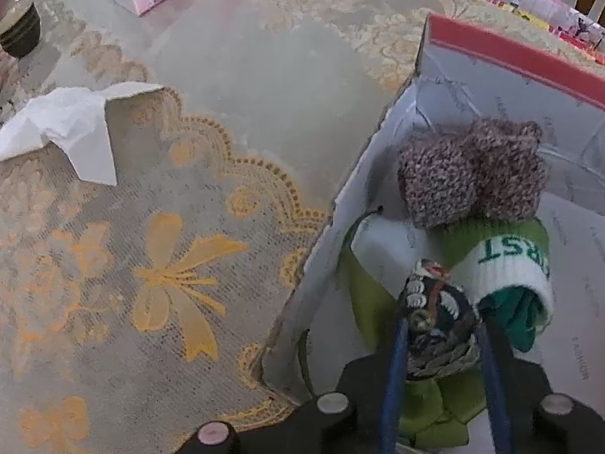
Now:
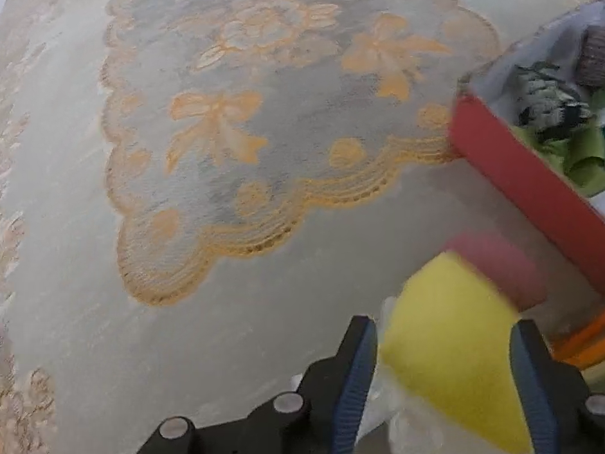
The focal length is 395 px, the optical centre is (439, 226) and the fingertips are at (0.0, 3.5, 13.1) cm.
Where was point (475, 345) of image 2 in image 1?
out of view
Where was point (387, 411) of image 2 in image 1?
out of view
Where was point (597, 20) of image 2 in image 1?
[416, 109]
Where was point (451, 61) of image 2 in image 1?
[248, 262]
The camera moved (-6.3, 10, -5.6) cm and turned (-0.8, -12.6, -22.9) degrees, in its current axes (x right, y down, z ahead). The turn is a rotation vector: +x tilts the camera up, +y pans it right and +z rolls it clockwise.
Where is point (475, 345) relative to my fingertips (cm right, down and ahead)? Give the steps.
Same point in image 1: out of view, so can't triangulate
Depth by eye ≈ 12.2 cm
Right of the camera = (x − centre x) × depth ÷ focal length = (475 − 439) × 12.2 ÷ 395 = 1.1 cm
Down from the camera = (y − centre y) × depth ÷ focal length = (345 − 226) × 12.2 ÷ 395 = 3.7 cm
Offset = (right, down, depth) − fingertips = (1.1, 3.7, 12.2) − (0.0, 3.5, 13.1) = (1.1, 0.2, -0.9) cm
Is that point where the fingertips would close? yes
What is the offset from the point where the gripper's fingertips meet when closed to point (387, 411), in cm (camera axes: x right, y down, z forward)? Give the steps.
Same point in image 1: out of view, so can't triangulate
Depth by eye ≈ 15.4 cm
Right of the camera ≈ -2.2 cm
Down from the camera ≈ 7.9 cm
Offset = (right, down, depth) − fingertips = (-2.2, 7.9, 15.4) − (0.0, 3.5, 13.1) = (-2.2, 4.4, 2.3) cm
Is that point where the fingertips would close? no
